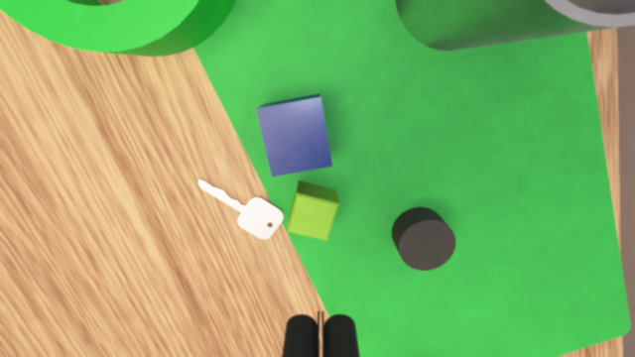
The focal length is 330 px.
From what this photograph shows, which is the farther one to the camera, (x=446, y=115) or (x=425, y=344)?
(x=425, y=344)

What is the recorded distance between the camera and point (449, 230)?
20.5 centimetres

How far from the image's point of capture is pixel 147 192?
0.22 metres

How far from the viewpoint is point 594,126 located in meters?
0.21

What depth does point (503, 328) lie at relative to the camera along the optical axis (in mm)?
255

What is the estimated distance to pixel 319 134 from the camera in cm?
17.8

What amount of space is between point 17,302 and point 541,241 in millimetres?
380

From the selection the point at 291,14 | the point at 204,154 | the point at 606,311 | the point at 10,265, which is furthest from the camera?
the point at 606,311

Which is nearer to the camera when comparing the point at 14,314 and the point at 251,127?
the point at 251,127

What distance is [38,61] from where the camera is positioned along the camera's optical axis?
7.47 inches

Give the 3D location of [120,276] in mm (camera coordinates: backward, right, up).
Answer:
(-235, -141, -70)

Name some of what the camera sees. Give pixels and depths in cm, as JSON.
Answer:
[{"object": "key", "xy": [250, 211], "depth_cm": 21.7}, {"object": "cylinder", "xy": [423, 239], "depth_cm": 20.6}, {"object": "block", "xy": [295, 135], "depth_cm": 17.8}, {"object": "cube", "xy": [313, 210], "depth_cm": 19.3}]

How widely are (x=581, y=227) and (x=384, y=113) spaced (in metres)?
0.16

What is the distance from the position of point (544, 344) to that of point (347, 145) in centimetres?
22.8

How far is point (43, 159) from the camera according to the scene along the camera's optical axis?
0.681ft

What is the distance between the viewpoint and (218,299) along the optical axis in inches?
9.56

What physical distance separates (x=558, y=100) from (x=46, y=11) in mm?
270

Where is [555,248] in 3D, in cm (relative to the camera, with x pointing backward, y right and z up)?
(-23.3, 16.9, -5.0)
